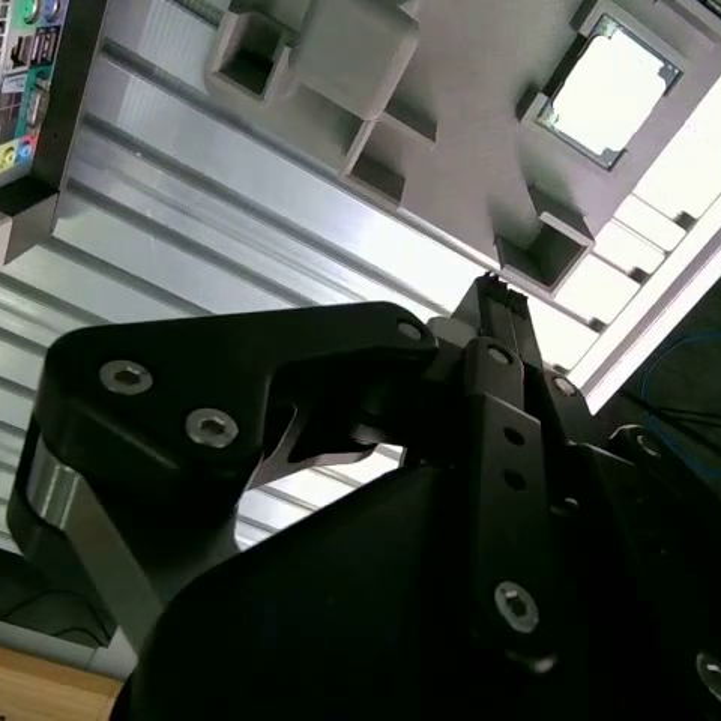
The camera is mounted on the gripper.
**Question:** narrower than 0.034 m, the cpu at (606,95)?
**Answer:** nope

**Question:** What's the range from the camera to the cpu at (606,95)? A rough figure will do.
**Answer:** 11 in

